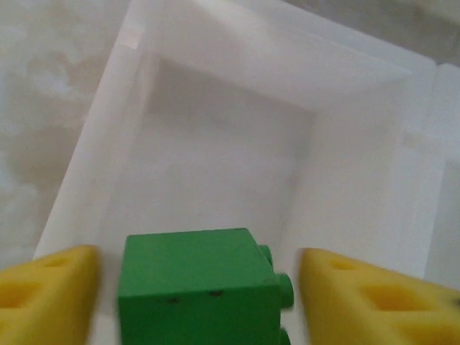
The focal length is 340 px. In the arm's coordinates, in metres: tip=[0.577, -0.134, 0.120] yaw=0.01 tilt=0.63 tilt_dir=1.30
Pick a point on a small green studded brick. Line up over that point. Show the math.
Small green studded brick: pixel (194, 268)
Spot straight below the gripper: (198, 264)
Error right in the image ~ -0.003 m
Error up in the image ~ 0.001 m
Image right, in the arm's axes = (cos(yaw), sin(yaw)) = (cos(0.01), sin(0.01)) = (1.000, 0.010)
Image up, in the arm's axes = (-sin(yaw), cos(yaw)) = (-0.010, 1.000)
Move = error right * image right + error up * image up = -0.003 * (1.000, 0.010) + 0.001 * (-0.010, 1.000) = (-0.003, 0.001) m
Goal = tip + move = (0.577, -0.134) + (-0.003, 0.001) = (0.574, -0.133) m
Length of the move = sqrt((-0.003)**2 + 0.001**2) = 0.003 m
Lined up to begin with (within 0.02 m)? 0.003 < 0.02, so yes
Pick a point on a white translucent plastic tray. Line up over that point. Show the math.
White translucent plastic tray: pixel (210, 34)
Spot straight below the gripper: (198, 264)
Error right in the image ~ 0.014 m
Error up in the image ~ 0.088 m
Image right, in the arm's axes = (cos(yaw), sin(yaw)) = (cos(0.01), sin(0.01)) = (1.000, 0.010)
Image up, in the arm's axes = (-sin(yaw), cos(yaw)) = (-0.010, 1.000)
Move = error right * image right + error up * image up = 0.014 * (1.000, 0.010) + 0.088 * (-0.010, 1.000) = (0.013, 0.088) m
Goal = tip + move = (0.577, -0.134) + (0.013, 0.088) = (0.590, -0.046) m
Length of the move = sqrt(0.013**2 + 0.088**2) = 0.089 m
Lined up to begin with (within 0.02 m)? 0.089 >= 0.02, so no
